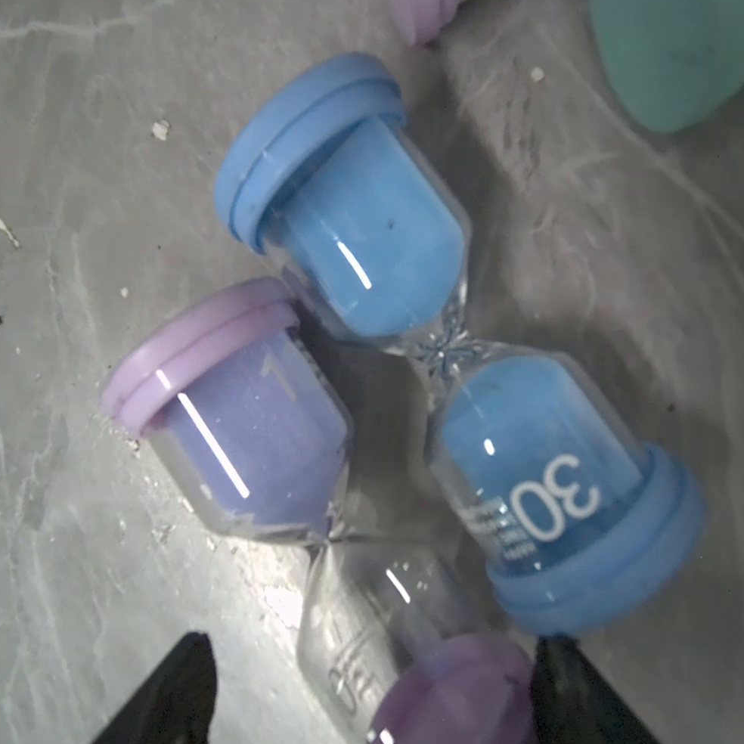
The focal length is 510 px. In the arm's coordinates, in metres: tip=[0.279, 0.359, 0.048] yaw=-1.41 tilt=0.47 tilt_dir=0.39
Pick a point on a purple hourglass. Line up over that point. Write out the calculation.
Purple hourglass: at (315, 518)
Spot straight below the gripper: (374, 659)
Gap right in the image ≈ -0.012 m
Gap up in the image ≈ 0.023 m
Image right, in the arm's axes = (cos(yaw), sin(yaw)) = (cos(-1.41), sin(-1.41)) = (0.160, -0.987)
Image up, in the arm's axes = (-sin(yaw), cos(yaw)) = (0.987, 0.160)
Move = gap right × image right + gap up × image up = -0.012 × (0.160, -0.987) + 0.023 × (0.987, 0.160) = (0.021, 0.016) m
New position = tip + move = (0.279, 0.359) + (0.021, 0.016) = (0.300, 0.375) m
Distance to move = √(0.021² + 0.016²) = 0.026 m
Already lined up (within 0.02 m)? 0.026 ≥ 0.02, so no
